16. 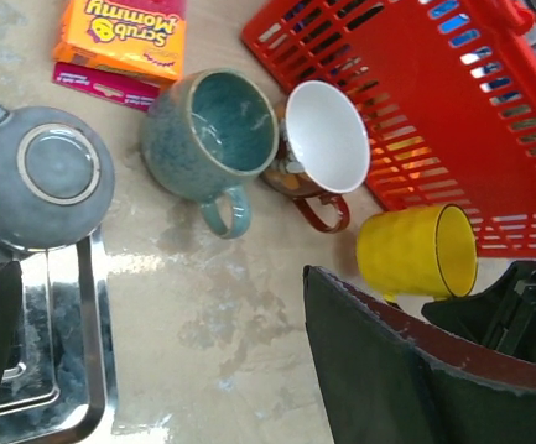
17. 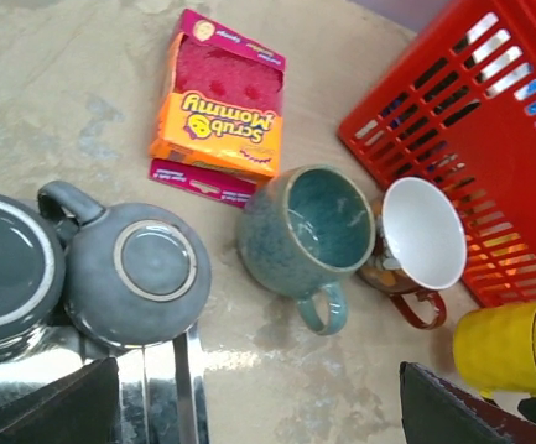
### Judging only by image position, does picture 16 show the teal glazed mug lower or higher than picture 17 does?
higher

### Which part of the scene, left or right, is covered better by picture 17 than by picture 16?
left

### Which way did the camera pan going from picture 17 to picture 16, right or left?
right

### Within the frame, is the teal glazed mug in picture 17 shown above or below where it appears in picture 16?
below

